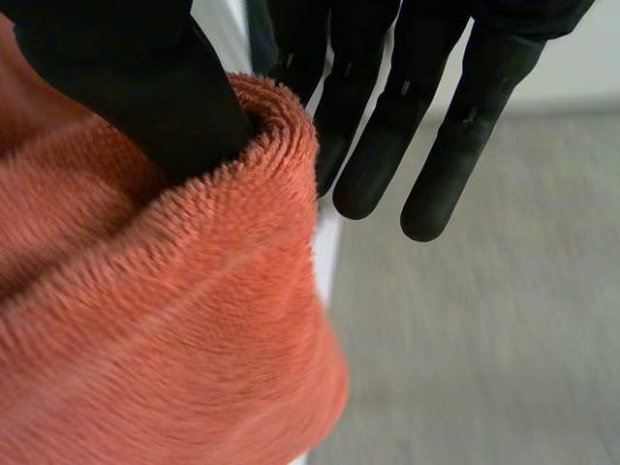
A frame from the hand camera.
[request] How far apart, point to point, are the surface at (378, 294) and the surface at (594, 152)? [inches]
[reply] Around 18.5 inches.
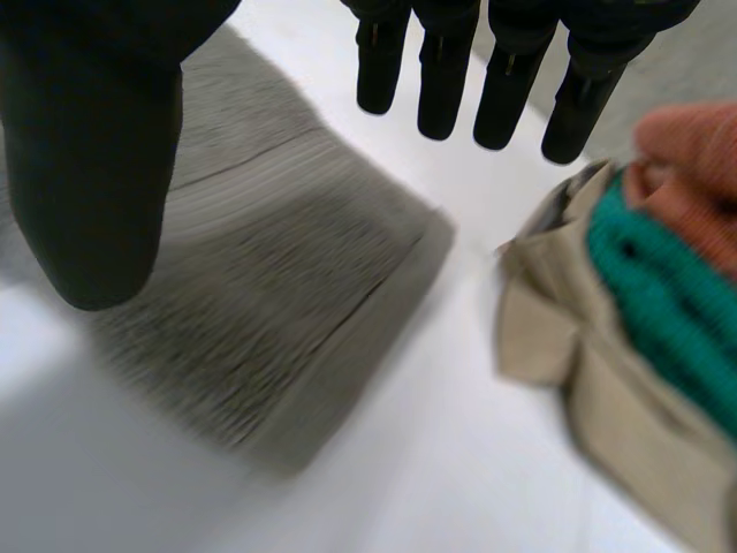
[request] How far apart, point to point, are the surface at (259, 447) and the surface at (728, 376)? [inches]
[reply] Around 8.2 inches.
